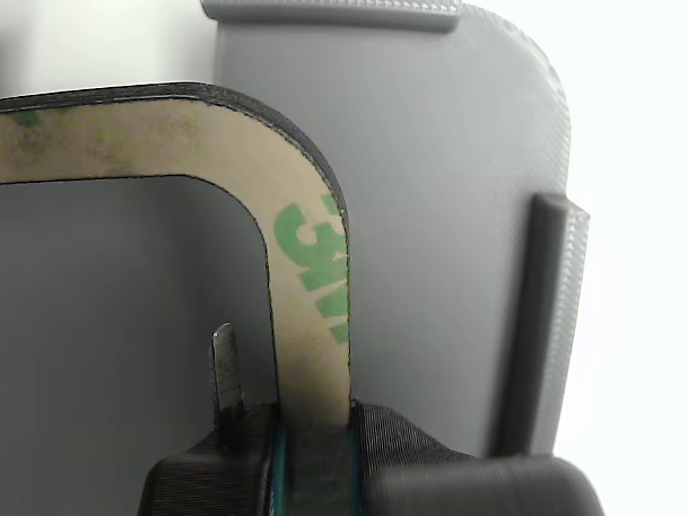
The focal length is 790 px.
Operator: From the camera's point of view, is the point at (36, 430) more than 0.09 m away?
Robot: yes
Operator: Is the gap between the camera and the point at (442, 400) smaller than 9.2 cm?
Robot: no
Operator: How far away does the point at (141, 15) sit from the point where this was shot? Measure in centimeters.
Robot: 22.0 cm
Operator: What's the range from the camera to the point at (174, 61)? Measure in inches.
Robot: 8.8 in
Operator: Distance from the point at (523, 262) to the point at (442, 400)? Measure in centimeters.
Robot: 4.0 cm
